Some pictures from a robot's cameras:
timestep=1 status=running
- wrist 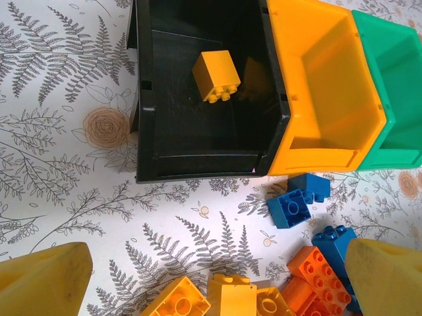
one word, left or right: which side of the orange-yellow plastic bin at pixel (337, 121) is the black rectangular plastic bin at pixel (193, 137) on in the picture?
left
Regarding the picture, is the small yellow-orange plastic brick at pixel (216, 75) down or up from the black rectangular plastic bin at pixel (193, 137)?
up
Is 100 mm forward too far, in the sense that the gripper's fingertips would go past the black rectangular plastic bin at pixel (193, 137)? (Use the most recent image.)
no
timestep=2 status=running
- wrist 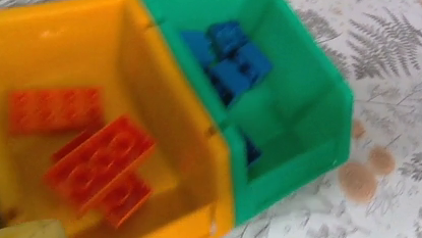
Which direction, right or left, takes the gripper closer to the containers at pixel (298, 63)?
right
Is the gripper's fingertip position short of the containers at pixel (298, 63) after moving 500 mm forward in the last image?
no
